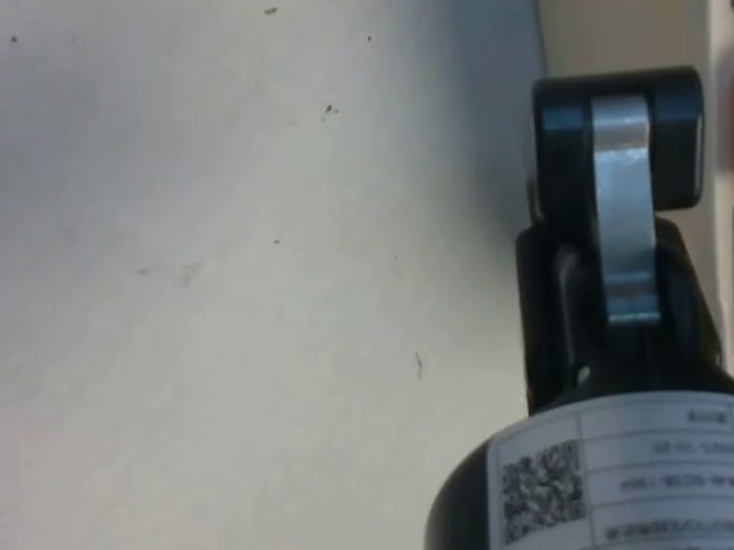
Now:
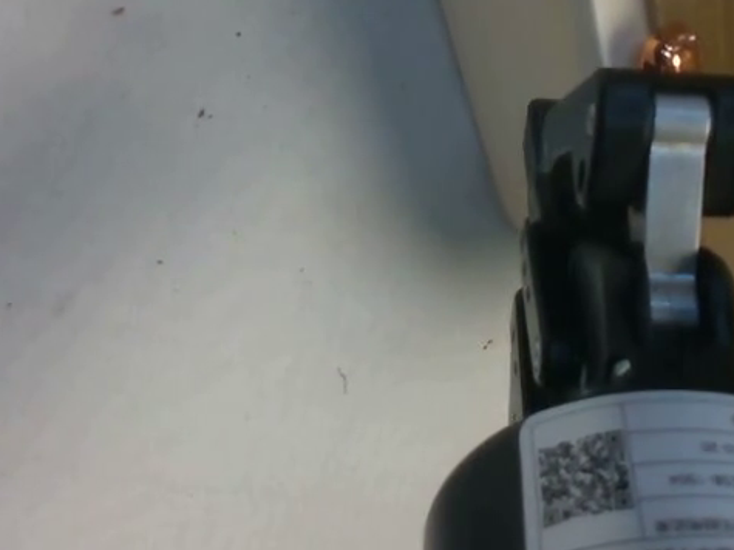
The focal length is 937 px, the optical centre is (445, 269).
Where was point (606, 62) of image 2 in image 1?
[714, 80]
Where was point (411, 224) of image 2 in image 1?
[494, 226]
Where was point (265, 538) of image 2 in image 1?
[334, 509]
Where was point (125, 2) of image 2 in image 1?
[279, 2]
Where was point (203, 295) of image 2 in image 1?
[308, 275]
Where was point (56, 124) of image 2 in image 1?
[206, 109]
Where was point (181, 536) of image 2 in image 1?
[262, 499]
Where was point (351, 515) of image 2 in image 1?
[412, 495]
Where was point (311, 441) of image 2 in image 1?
[384, 420]
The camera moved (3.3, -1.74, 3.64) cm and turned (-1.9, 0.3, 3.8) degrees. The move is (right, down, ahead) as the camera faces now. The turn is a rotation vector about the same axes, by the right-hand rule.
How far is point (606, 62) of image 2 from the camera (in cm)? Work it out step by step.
In image 1: (714, 80)
Lens distortion: small
With the camera's turn undone = (714, 80) rotated by (1.9, -0.3, -3.8) degrees = (696, 30)
Parallax in x = 696 - 606 = 90 px
Pixels from centre = 696 - 445 = 251 px
Depth = (focal length * move right - pixels from centre * move ahead) / parallax = (937 * 3.3 - 251 * 3.64) / 90 = (3092.1 - 913.64) / 90 = 2178.46 / 90 = 24.2 cm
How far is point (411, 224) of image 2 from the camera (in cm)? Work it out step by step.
In image 1: (494, 226)
Lens distortion: small
With the camera's turn undone = (494, 226) rotated by (1.9, -0.3, -3.8) degrees = (485, 192)
Parallax in x = 485 - 411 = 74 px
Pixels from centre = 485 - 445 = 40 px
Depth = (focal length * move right - pixels from centre * move ahead) / parallax = (937 * 3.3 - 40 * 3.64) / 74 = (3092.1 - 145.6) / 74 = 2946.5 / 74 = 39.8 cm
